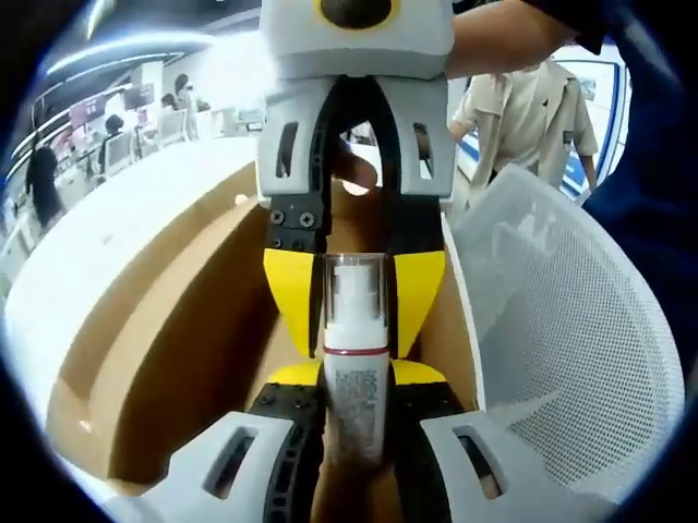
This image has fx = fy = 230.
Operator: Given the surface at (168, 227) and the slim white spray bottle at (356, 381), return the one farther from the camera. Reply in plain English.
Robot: Probably the surface at (168, 227).
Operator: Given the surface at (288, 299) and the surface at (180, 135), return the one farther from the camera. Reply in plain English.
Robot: Probably the surface at (180, 135).
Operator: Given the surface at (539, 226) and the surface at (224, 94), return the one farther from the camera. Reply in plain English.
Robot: Probably the surface at (224, 94).
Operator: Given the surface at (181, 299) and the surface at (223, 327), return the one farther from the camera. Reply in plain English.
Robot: Probably the surface at (223, 327).
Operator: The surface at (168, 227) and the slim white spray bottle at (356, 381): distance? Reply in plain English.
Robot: Around 0.282 meters.
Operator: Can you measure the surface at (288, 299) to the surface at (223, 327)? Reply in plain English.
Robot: That's roughly 0.095 meters.
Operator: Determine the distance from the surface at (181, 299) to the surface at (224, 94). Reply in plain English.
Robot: My estimate is 5.373 meters.
